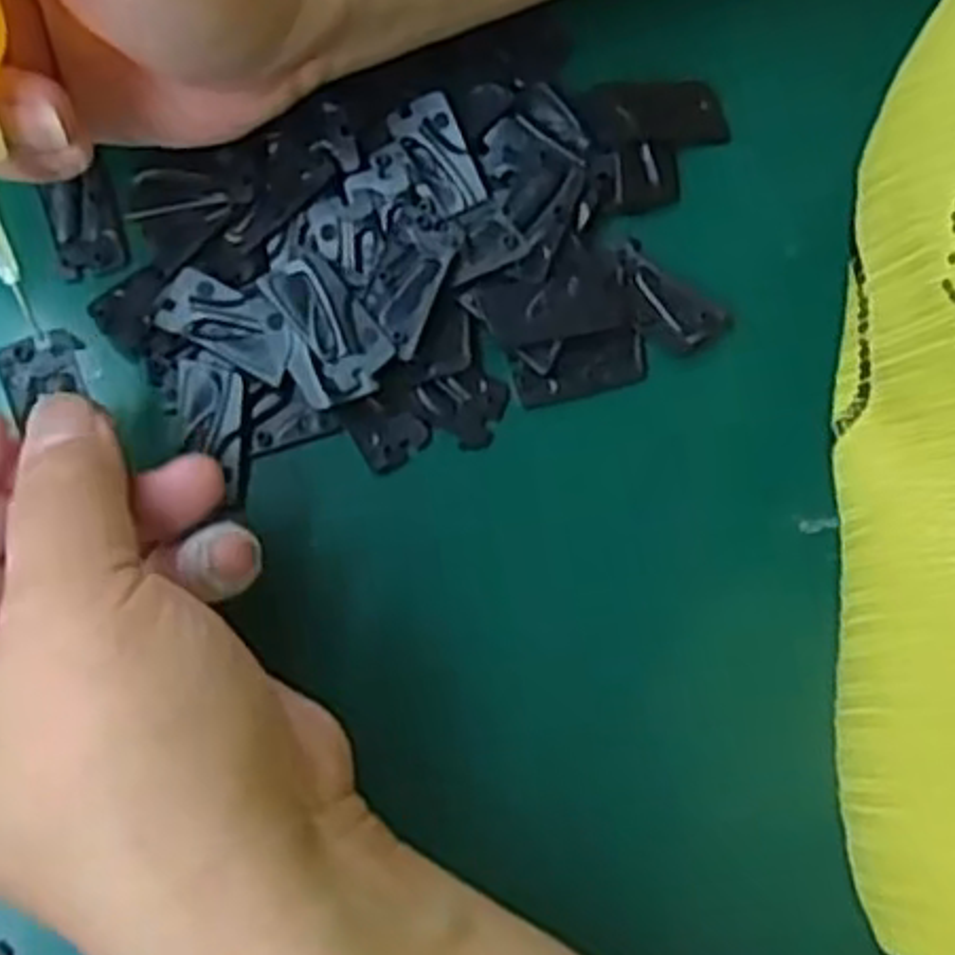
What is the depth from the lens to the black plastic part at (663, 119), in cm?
32.5
